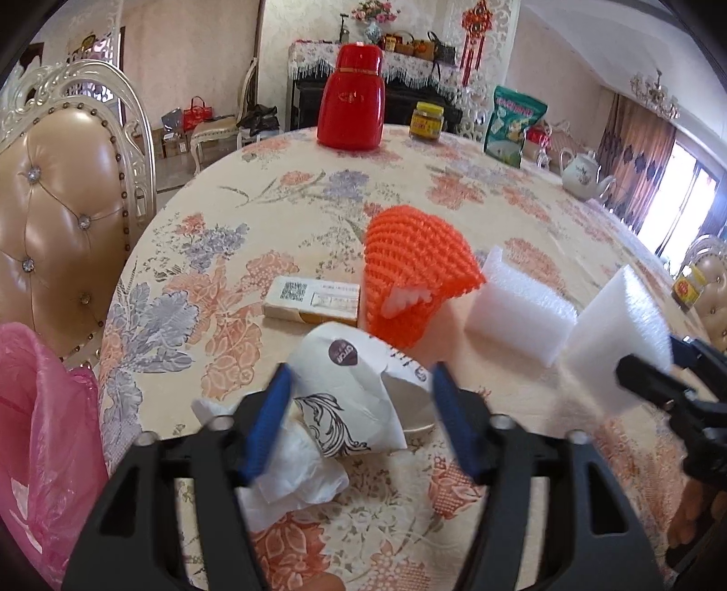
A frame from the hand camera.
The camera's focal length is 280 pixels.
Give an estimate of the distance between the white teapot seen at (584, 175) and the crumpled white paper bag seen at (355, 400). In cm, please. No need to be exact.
~92 cm
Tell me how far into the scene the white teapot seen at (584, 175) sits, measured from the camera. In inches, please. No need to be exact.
~23 in
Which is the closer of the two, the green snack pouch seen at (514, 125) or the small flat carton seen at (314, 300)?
the small flat carton
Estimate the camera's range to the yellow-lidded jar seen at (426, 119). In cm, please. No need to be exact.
~62 cm
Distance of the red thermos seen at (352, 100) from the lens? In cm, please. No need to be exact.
~43 cm
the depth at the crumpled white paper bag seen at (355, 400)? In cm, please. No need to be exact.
~11 cm
